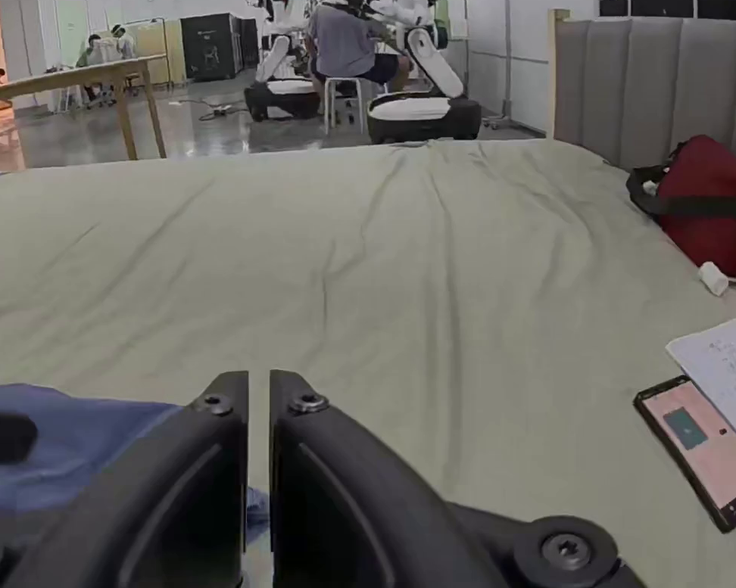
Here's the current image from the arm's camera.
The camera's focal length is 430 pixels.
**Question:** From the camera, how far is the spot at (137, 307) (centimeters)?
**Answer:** Around 46 cm.

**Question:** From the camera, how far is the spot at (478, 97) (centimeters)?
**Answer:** Around 361 cm.

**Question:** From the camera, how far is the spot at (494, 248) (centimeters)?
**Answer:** Around 61 cm.

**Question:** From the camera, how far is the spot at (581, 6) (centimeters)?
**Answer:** Around 208 cm.

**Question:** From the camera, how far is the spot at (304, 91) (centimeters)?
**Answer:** Around 345 cm.

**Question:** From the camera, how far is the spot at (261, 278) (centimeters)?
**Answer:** Around 54 cm.

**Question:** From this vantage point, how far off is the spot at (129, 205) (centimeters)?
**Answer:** Around 75 cm.

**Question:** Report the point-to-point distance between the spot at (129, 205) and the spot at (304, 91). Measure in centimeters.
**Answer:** Around 314 cm.

